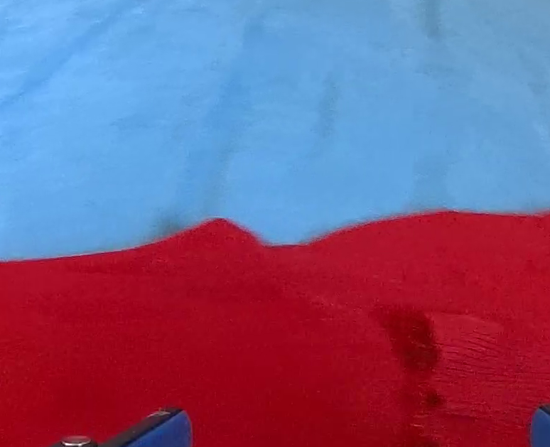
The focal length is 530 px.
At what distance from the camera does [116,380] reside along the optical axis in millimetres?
177

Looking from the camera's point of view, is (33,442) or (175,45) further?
(175,45)

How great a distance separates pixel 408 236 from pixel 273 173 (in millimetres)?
76

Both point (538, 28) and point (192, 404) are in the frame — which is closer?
point (192, 404)

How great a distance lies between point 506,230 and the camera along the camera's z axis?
26.0 cm

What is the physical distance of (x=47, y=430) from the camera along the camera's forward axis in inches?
6.32

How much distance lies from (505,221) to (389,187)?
0.216 ft

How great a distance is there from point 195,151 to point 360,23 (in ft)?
0.777

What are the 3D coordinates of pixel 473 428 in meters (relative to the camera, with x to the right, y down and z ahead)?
(0.072, 0.075, 0.174)

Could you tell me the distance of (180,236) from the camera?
229 mm

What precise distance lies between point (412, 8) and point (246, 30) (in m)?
0.197

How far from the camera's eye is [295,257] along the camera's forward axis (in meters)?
0.228

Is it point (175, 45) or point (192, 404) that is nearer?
point (192, 404)

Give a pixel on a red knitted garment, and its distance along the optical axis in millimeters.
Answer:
[295, 352], 192 millimeters

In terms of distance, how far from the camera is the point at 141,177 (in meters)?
0.259

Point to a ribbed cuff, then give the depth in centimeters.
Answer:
(467, 358), 19.6 centimeters

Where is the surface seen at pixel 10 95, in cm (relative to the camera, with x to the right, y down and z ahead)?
(-16.8, -8.4, 29.9)

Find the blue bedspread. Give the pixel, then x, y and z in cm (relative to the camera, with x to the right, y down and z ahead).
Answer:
[261, 67], at (-1.1, -10.6, 35.2)

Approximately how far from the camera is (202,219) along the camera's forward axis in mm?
243

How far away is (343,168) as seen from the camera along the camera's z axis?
0.930 ft
